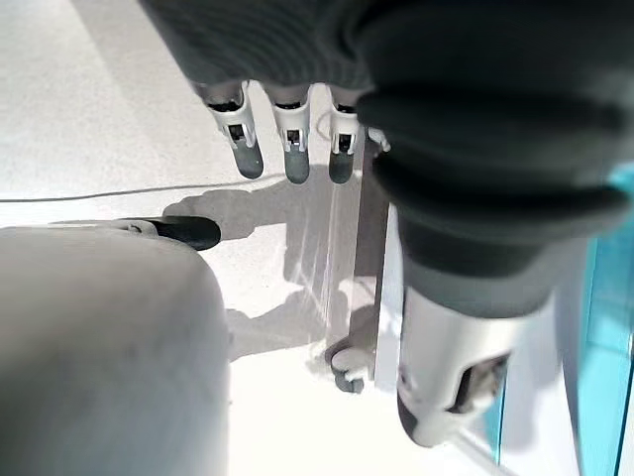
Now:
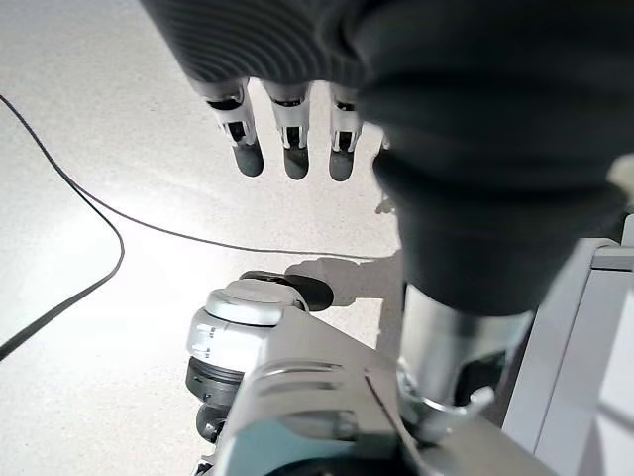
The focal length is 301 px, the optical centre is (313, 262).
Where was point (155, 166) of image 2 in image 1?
out of view
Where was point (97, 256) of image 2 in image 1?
out of view
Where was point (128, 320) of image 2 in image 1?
out of view
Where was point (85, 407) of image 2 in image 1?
out of view
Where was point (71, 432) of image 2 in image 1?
out of view
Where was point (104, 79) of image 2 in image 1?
out of view
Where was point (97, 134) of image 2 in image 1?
out of view
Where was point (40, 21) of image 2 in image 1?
out of view
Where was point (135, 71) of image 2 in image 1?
out of view
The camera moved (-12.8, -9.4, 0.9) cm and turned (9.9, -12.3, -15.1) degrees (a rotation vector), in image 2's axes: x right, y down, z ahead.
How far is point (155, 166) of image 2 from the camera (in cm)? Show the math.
In image 1: out of view, so can't triangulate
Estimated depth ≈ 58.0 cm
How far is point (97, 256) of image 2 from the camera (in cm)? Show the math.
In image 1: out of view, so can't triangulate
Estimated depth ≈ 57.8 cm
